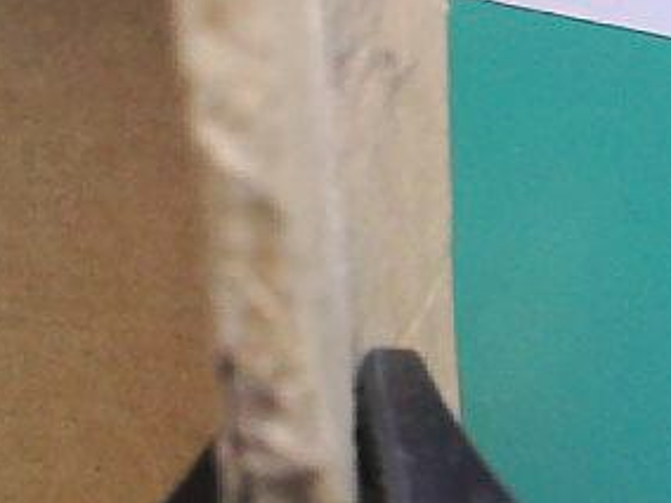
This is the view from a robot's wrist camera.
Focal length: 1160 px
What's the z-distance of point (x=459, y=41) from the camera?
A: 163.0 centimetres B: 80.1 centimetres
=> B
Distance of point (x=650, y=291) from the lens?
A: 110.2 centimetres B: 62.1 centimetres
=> B
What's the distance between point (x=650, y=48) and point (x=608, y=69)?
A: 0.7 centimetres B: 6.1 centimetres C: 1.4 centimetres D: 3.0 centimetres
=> D
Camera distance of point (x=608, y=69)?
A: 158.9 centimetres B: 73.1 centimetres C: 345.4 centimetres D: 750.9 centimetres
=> B
